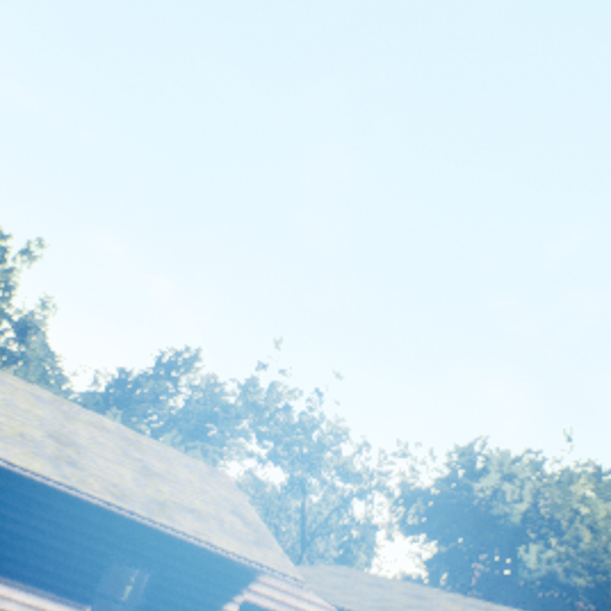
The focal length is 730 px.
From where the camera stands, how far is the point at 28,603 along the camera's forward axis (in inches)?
526

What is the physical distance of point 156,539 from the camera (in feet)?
48.4

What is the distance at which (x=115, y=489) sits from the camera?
1413 cm

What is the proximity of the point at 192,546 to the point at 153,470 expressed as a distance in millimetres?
2585

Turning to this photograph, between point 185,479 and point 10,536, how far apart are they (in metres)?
5.08

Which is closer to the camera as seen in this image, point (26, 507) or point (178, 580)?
point (26, 507)

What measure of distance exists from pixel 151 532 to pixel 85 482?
6.71 ft

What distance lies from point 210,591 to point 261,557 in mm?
1461

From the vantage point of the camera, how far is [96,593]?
550 inches

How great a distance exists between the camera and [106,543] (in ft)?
46.8

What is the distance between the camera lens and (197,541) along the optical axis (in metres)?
13.9

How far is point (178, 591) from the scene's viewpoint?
48.4ft

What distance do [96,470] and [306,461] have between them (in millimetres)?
44195

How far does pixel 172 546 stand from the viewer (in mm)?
14880

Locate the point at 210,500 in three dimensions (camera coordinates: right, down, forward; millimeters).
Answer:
(-2292, 4857, 17140)

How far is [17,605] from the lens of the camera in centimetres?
1326

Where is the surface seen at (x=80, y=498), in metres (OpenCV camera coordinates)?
(-4.50, 3.98, 14.22)

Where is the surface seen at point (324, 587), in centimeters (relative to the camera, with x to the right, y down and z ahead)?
(80, 1180, 2858)

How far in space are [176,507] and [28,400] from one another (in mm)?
4883
